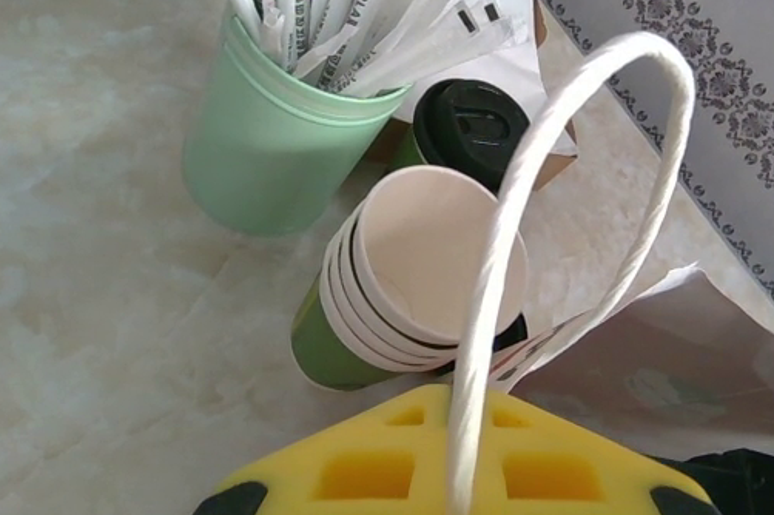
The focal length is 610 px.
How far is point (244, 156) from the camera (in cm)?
34.0
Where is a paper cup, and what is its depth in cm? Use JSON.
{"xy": [421, 224], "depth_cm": 33.1}
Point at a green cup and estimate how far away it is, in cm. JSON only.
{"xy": [273, 142], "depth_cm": 32.2}
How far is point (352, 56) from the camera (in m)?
0.333
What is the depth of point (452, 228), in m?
0.327
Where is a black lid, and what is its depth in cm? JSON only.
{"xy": [469, 127], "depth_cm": 37.9}
